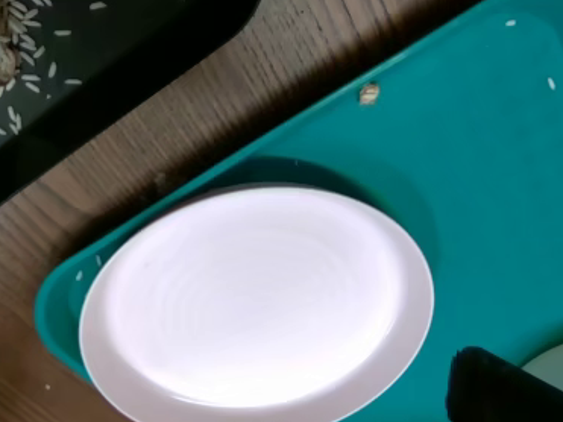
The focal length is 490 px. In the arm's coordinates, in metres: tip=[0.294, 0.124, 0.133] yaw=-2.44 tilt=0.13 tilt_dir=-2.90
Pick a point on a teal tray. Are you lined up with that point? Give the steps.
Teal tray: at (462, 157)
Going straight down, the gripper lands at: (177, 110)
Offset right in the picture ≈ 0.138 m
Offset up in the picture ≈ -0.027 m
Picture right, in the arm's axes = (cos(yaw), sin(yaw)) = (cos(-2.44), sin(-2.44)) = (-0.764, -0.645)
Picture up, in the arm's axes = (-sin(yaw), cos(yaw)) = (0.645, -0.764)
Move = offset right × picture right + offset up × picture up = 0.138 × (-0.764, -0.645) + (-0.027) × (0.645, -0.764) = (-0.123, -0.068) m
Goal = tip + move = (0.294, 0.124) + (-0.123, -0.068) = (0.171, 0.056) m
Distance to move = √((-0.123)² + (-0.068)²) = 0.141 m
Lined up (within 0.02 m)? 0.141 ≥ 0.02, so no
